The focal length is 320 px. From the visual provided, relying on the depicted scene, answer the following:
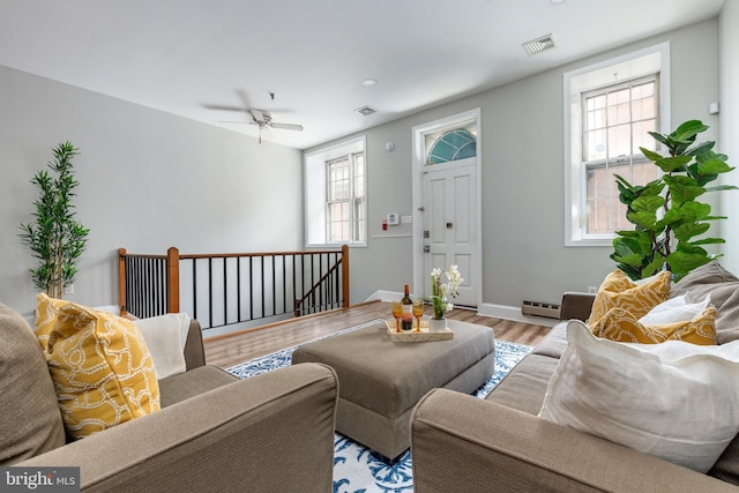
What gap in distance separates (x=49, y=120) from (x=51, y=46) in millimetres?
991

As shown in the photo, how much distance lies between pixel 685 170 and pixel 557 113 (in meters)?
1.56

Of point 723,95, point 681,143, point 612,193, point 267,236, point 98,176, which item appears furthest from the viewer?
point 267,236

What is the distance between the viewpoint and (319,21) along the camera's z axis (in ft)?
8.83

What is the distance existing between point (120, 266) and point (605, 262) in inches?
219

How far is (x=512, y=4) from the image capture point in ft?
8.20

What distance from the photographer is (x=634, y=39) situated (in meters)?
2.99

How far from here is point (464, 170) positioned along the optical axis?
14.0 feet

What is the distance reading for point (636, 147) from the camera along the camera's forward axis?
320 cm

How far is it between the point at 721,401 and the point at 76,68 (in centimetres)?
507

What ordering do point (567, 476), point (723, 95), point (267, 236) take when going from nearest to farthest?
point (567, 476)
point (723, 95)
point (267, 236)

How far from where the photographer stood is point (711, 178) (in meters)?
2.07

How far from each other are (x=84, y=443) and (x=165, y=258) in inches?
117

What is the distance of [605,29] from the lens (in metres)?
2.82

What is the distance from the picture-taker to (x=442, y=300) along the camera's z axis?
1923mm

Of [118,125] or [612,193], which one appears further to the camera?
[118,125]

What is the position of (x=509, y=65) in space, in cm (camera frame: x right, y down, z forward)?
(148, -192, 338)

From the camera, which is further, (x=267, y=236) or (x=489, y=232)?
(x=267, y=236)

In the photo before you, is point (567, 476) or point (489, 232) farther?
point (489, 232)

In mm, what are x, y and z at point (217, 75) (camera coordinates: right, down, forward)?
(-1660, -1869, 3488)

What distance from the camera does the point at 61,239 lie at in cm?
353

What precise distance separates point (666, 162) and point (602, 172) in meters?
1.33

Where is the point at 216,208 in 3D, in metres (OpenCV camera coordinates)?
(-2.41, -0.60, 5.02)
